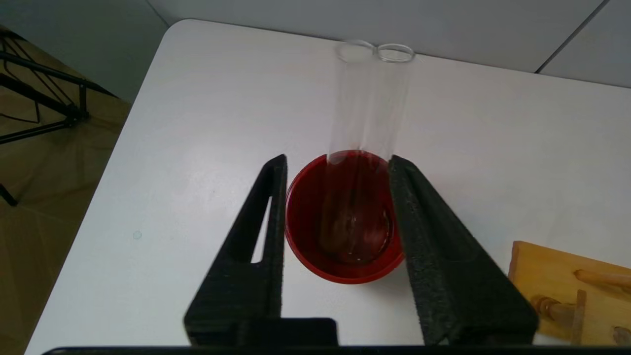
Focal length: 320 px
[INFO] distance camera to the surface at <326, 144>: 31.1 cm
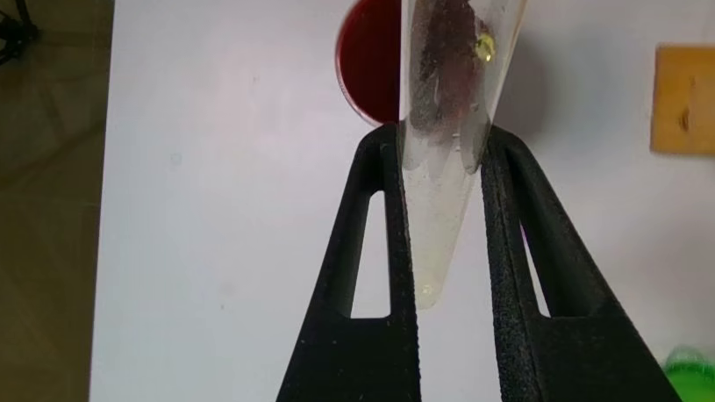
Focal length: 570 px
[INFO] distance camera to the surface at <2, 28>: 144.4 cm
